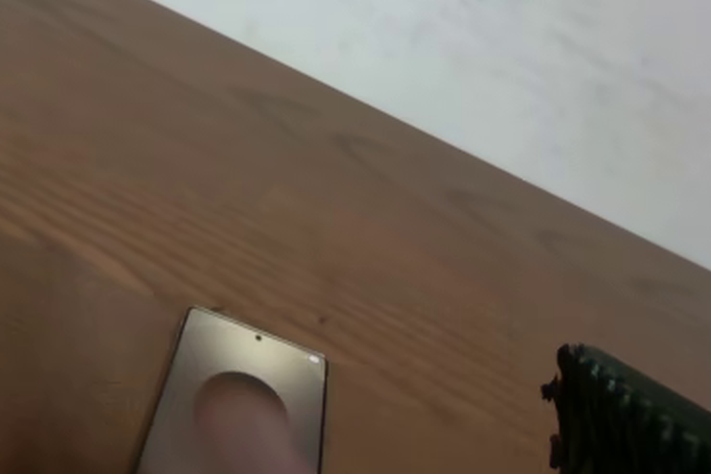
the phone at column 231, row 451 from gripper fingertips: 197 mm.
